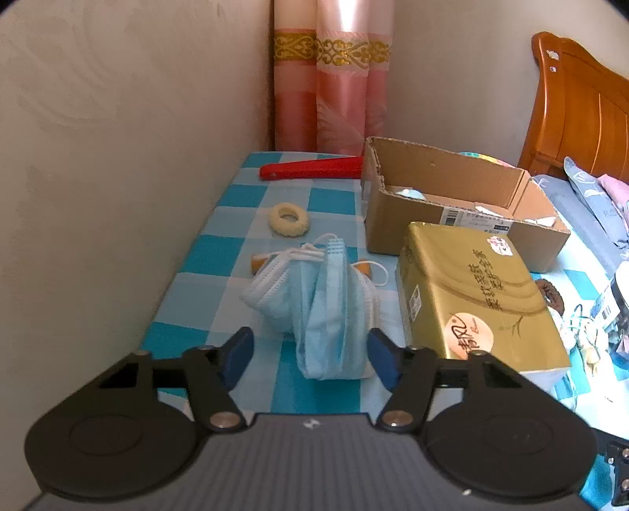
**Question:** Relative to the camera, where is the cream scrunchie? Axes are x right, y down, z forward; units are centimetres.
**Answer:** [-2.6, -3.6, 28.8]

